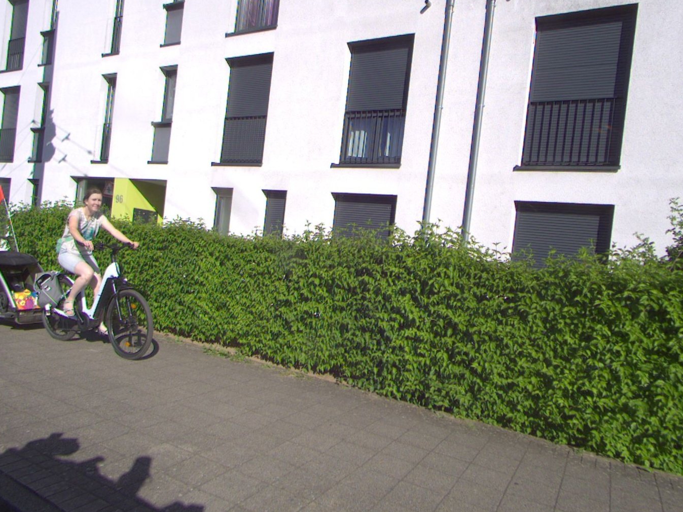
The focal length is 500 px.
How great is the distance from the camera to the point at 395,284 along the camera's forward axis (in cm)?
508

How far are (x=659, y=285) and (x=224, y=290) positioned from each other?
15.4 ft

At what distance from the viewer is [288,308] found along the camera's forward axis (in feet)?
19.1

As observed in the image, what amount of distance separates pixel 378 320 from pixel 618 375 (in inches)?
85.7

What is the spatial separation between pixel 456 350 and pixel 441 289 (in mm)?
572

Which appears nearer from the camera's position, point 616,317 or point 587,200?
point 616,317

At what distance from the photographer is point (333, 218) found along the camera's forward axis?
992 cm

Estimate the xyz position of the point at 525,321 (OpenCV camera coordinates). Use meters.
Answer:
(1.63, 0.56, 4.41)

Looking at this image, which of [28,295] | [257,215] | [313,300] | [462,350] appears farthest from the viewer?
[257,215]

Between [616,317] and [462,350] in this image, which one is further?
[462,350]

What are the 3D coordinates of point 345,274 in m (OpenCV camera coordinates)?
(0.04, 0.19, 5.32)

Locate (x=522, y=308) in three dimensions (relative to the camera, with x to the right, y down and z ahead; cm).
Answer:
(159, 45, 437)

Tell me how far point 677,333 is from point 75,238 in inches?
236

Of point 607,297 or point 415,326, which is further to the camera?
point 415,326

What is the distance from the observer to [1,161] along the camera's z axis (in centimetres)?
1679

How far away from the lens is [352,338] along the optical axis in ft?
17.3

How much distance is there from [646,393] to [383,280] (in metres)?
2.45

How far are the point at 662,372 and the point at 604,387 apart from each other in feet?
1.42

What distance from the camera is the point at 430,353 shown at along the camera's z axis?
4.82m

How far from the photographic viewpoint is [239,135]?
11.3 m

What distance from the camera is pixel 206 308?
21.6ft

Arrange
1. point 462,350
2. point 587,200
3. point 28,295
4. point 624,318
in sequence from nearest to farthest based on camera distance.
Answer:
point 624,318
point 462,350
point 28,295
point 587,200

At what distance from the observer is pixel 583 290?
412cm
